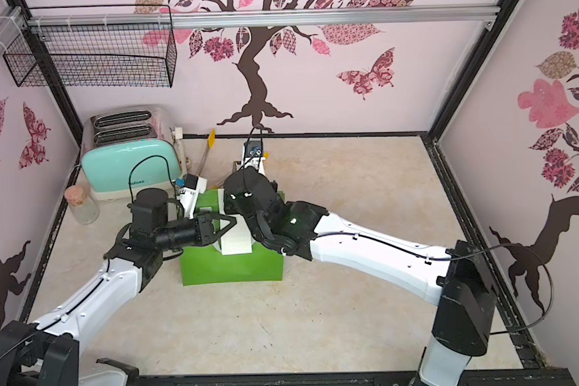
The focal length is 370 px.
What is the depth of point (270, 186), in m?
0.584
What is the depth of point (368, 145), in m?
1.210
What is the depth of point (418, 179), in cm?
112.5
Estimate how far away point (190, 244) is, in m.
0.731
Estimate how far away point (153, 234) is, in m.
0.652
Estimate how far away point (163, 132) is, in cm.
101.6
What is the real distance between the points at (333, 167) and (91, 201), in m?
0.717
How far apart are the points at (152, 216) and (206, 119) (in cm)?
64.8
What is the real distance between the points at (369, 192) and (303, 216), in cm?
58.6
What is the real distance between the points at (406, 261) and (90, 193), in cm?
86.6
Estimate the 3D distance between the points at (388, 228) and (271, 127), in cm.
49.2
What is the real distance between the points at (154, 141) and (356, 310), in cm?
65.8
